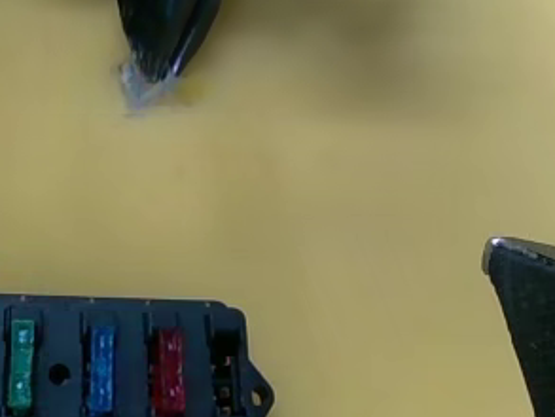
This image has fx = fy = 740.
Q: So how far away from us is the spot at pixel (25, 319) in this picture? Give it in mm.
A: 165 mm
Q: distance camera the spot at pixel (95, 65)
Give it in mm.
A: 232 mm
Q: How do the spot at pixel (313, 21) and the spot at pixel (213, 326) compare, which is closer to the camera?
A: The spot at pixel (213, 326)
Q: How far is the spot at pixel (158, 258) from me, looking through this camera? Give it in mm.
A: 208 mm
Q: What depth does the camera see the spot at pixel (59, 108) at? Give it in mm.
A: 220 mm
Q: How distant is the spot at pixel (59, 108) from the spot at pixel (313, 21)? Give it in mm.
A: 99 mm
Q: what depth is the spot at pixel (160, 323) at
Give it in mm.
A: 175 mm
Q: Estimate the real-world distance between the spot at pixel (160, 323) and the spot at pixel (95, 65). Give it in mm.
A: 98 mm
